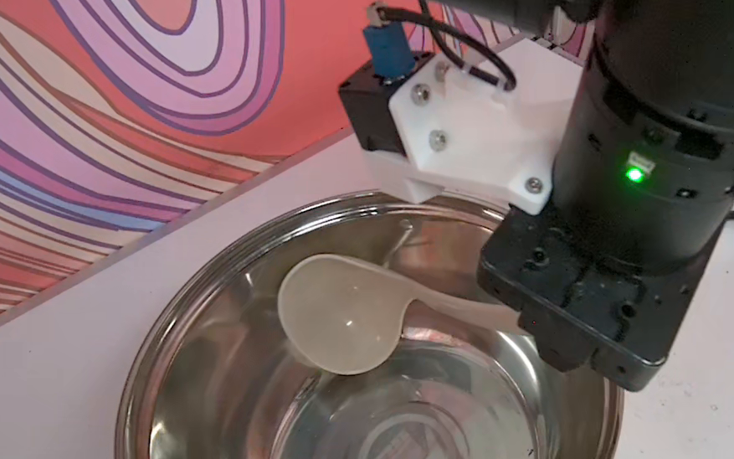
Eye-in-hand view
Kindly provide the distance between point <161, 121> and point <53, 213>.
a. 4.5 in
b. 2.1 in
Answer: a. 4.5 in
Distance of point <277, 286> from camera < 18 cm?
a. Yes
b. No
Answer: b. No
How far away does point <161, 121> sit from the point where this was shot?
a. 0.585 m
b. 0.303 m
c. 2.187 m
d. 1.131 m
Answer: a. 0.585 m
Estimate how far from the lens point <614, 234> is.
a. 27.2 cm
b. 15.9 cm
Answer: b. 15.9 cm
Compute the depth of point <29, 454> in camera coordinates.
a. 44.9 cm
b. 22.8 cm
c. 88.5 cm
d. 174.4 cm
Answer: a. 44.9 cm
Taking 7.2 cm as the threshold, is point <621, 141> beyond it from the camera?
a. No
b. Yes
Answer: b. Yes
